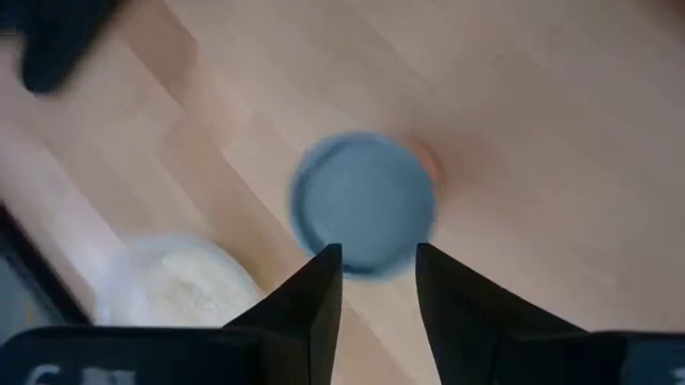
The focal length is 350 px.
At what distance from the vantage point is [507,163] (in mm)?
197

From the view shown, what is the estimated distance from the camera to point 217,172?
10.47 inches

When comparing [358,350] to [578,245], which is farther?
[358,350]

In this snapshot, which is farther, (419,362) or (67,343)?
(419,362)

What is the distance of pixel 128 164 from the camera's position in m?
0.296

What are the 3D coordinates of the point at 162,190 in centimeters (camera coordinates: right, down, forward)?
(-15.3, -0.5, 28.8)

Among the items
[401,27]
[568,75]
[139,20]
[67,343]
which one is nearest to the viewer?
[67,343]

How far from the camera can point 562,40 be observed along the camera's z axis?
17.9 cm

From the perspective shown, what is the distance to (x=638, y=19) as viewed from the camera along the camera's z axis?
168 mm

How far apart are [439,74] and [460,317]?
6.48 inches

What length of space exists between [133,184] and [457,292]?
0.308 metres

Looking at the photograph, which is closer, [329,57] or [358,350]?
[329,57]

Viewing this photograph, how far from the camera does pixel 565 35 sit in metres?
0.178

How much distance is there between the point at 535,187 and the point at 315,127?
14.0 cm

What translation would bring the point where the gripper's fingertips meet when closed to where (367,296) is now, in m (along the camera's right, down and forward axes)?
(0.005, 0.050, 0.129)

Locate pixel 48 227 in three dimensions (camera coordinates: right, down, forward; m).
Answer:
(-0.300, 0.031, 0.347)

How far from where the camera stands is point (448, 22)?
196mm

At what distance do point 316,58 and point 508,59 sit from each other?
0.116 meters

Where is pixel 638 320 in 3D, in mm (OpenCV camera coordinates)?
(159, 67, 186)

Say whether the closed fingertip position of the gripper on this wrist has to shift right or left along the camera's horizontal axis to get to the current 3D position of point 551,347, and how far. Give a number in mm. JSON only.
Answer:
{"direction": "right", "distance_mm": 18}

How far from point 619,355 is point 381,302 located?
0.208m

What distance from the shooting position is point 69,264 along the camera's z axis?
34.4cm

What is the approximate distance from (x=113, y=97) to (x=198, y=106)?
0.295ft

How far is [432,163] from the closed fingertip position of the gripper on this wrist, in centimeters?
11.7

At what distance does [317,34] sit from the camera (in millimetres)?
223

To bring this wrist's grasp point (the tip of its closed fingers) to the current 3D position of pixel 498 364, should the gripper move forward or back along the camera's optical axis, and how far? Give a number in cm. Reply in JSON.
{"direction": "back", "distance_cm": 5.0}

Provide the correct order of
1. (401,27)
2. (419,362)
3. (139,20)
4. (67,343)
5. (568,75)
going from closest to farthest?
(67,343)
(568,75)
(401,27)
(419,362)
(139,20)
